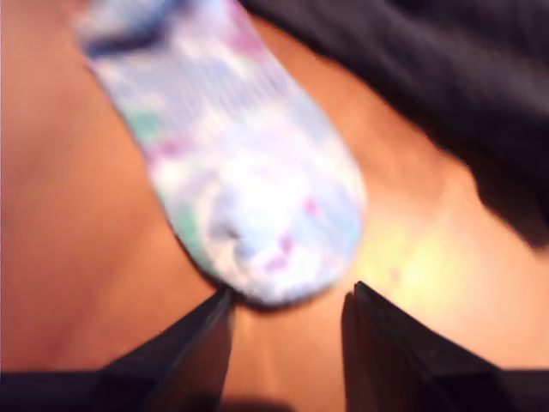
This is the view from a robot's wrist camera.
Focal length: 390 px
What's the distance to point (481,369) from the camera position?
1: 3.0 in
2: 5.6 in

1

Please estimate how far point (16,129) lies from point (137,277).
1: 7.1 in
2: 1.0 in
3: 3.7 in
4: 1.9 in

3

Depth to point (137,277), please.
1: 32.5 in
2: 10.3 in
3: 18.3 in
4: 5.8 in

4

